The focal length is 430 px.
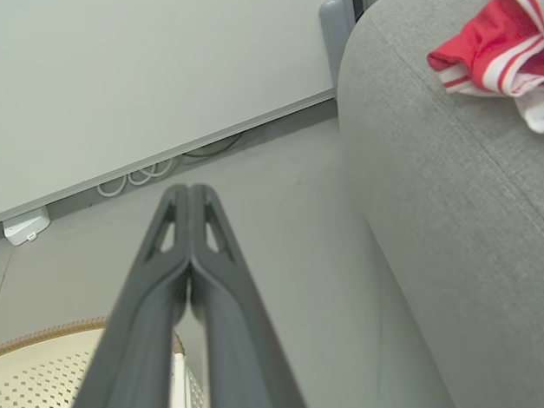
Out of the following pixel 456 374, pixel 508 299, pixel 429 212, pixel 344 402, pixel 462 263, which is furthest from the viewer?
pixel 344 402

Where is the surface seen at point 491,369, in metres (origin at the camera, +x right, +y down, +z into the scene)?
(0.122, 0.093, 0.268)

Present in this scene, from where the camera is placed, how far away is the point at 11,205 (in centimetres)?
77.3

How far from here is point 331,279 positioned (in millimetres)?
619

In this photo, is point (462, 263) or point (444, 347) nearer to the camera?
point (462, 263)

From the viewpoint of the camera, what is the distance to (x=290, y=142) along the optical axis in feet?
2.743

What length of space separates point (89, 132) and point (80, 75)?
11.2 centimetres

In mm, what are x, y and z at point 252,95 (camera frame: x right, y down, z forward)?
(-37, -191, 746)

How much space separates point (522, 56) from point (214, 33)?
0.500m

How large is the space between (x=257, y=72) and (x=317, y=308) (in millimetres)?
391

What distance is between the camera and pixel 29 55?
586mm

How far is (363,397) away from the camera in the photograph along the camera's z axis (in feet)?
1.676

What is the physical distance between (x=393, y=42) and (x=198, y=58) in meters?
0.388

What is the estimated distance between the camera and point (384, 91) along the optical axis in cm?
36.0

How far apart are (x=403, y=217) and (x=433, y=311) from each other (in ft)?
0.236

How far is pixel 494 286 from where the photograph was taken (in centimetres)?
24.9

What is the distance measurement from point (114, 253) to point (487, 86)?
65.7 centimetres

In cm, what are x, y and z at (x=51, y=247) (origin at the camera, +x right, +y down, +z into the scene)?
(-44.0, 9.0, 79.2)

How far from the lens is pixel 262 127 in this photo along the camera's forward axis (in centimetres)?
89.0

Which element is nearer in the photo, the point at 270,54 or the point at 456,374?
the point at 456,374

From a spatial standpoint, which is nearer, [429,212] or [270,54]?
[429,212]

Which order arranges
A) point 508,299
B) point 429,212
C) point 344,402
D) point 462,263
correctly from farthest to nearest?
point 344,402, point 429,212, point 462,263, point 508,299

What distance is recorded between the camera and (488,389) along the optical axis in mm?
278
